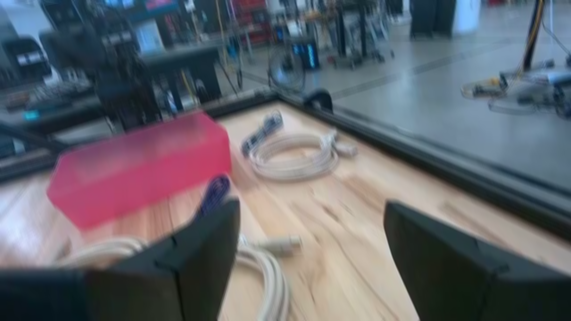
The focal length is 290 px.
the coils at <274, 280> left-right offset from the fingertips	0.8 inches left
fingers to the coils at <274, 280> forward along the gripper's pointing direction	4.4 inches
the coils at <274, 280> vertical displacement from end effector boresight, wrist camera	5.4 inches down
